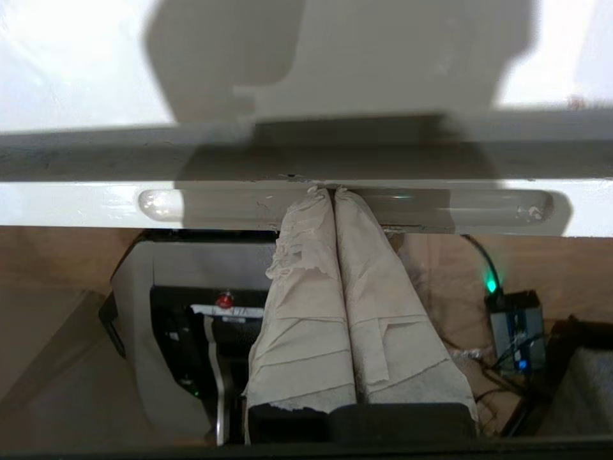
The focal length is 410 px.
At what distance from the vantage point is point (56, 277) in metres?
1.080

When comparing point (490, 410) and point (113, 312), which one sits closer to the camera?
point (113, 312)

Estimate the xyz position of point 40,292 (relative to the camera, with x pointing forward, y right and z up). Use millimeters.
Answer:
(1061, -703, -166)

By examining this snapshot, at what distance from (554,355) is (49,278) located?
4.069ft

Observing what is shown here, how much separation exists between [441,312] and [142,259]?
24.64 inches

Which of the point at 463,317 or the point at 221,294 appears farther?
the point at 463,317

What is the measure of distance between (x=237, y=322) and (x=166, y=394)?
10.32 inches

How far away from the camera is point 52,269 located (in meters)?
1.079

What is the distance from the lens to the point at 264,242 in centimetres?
58.7

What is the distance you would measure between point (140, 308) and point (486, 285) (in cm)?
66.8

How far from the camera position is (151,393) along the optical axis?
819mm

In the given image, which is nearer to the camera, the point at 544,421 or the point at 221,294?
the point at 221,294

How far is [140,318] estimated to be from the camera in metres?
0.722

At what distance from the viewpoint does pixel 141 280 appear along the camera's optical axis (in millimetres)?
673

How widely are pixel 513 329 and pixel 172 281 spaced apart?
2.199 feet

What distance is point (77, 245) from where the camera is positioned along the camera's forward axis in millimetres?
1026

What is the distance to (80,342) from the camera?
1012 mm

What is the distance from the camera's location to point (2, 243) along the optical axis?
1.072 metres

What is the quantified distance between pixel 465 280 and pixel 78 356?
92.5cm

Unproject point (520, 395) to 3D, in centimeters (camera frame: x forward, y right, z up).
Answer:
(97.9, 50.9, -39.4)

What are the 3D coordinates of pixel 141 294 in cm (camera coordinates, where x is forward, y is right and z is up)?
(69.1, -28.1, -10.9)
